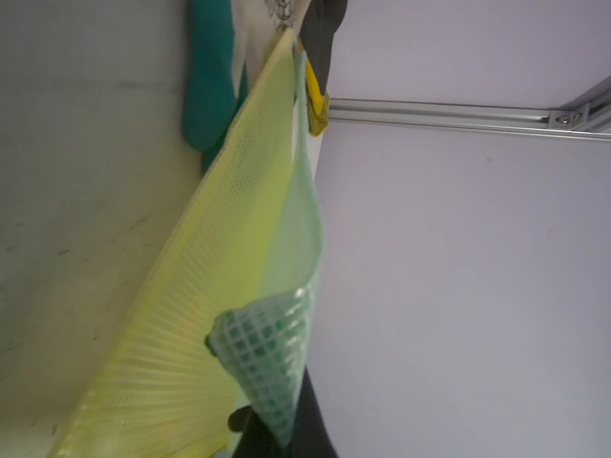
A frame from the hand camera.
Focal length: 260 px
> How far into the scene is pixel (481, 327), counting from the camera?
Close to 45.7 cm.
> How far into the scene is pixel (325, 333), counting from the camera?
Close to 51.1 cm.
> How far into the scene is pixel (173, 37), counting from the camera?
Close to 11.4 cm.
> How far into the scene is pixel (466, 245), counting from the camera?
Close to 47.1 cm.
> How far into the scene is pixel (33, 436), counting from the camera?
Close to 8.6 cm.
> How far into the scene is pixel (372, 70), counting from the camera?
Close to 41.0 cm.
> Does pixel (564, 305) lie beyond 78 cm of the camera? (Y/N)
N
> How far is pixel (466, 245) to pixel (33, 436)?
Straight line: 54.2 cm.
